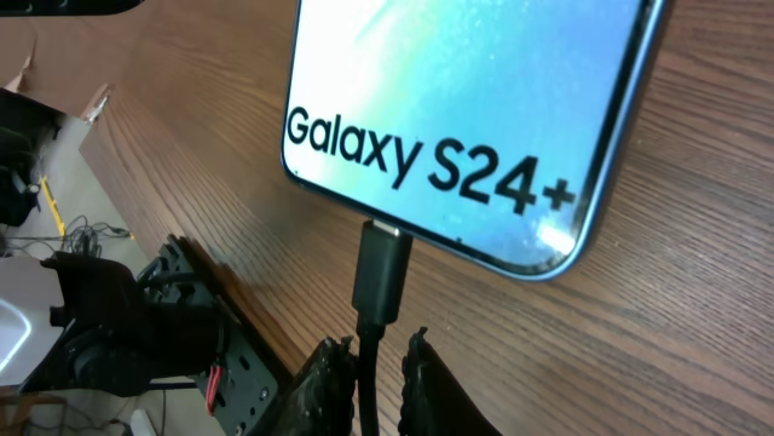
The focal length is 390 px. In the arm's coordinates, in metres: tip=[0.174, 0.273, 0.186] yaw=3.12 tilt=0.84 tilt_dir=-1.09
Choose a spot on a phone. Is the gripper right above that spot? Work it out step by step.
Phone: at (463, 98)
Going straight down, the gripper lands at: (382, 360)
Error right in the picture ~ 0.032 m
Error up in the picture ~ 0.046 m
Picture right, in the arm's axes = (cos(yaw), sin(yaw)) = (cos(3.12), sin(3.12)) = (-1.000, 0.022)
Picture up, in the arm's axes = (-sin(yaw), cos(yaw)) = (-0.022, -1.000)
Move = error right * picture right + error up * picture up = 0.032 * (-1.000, 0.022) + 0.046 * (-0.022, -1.000) = (-0.033, -0.045) m
Goal = tip + move = (0.174, 0.273) + (-0.033, -0.045) = (0.141, 0.228) m
Distance to move = sqrt((-0.033)**2 + (-0.045)**2) = 0.056 m
Lined up (within 0.02 m)? 0.056 >= 0.02, so no
